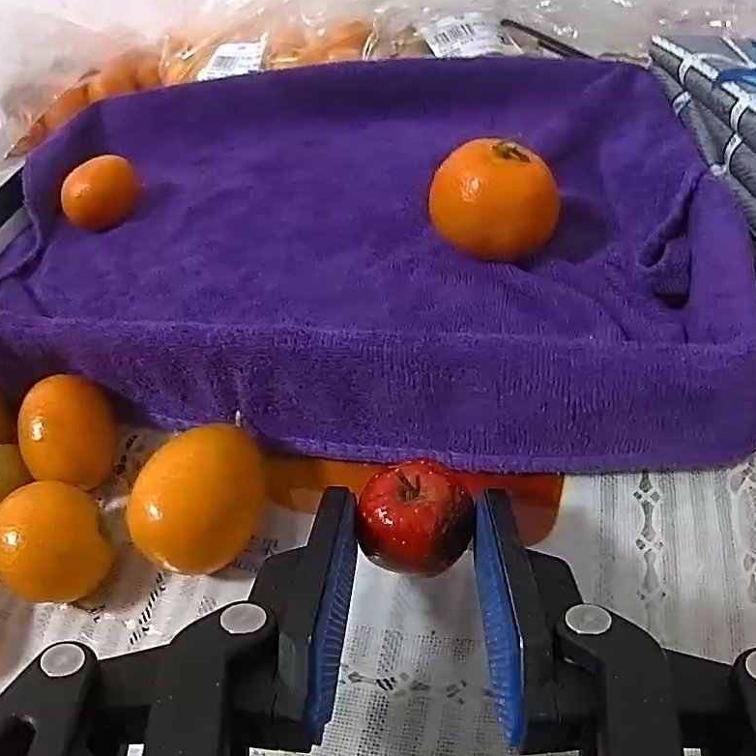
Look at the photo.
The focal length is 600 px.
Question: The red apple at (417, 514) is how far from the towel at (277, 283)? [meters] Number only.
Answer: 0.126

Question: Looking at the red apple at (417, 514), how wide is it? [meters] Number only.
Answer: 0.021

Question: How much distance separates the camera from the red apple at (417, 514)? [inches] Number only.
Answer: 4.2

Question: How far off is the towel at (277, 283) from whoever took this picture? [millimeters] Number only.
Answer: 209

